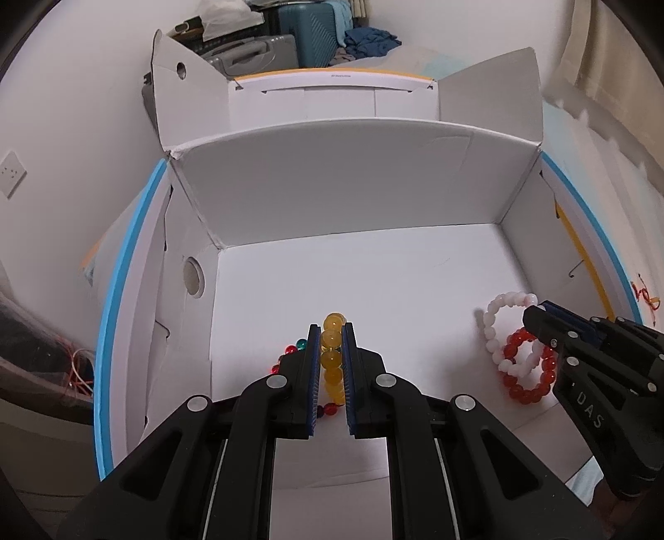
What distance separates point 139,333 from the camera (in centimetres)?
10.5

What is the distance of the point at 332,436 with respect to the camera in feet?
0.533

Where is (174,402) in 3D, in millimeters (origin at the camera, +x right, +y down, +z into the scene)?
(-100, 83, 126)

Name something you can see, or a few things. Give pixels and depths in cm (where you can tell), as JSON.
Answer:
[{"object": "open white cardboard box", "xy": [353, 195], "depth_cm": 21.4}, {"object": "yellow round-bead bracelet", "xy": [332, 360]}, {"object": "box stand suitcases", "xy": [299, 37]}]

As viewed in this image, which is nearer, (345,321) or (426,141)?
(345,321)

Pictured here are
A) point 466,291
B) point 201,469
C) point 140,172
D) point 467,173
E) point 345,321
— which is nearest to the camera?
point 201,469

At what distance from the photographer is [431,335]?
20.1 cm

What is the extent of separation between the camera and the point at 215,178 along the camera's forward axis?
17.7 centimetres

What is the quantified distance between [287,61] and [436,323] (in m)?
0.843

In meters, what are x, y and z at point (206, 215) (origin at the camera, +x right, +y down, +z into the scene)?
(-0.111, -0.052, 0.207)

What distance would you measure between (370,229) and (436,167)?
0.302 ft

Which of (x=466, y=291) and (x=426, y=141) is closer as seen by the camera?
(x=426, y=141)

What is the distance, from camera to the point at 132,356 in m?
0.095

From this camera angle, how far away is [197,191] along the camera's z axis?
18.3cm

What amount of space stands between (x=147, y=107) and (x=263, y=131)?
2.356 ft

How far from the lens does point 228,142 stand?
0.504 feet

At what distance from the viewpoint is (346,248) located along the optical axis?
0.247 metres

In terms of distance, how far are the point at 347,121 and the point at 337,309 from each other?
149 millimetres
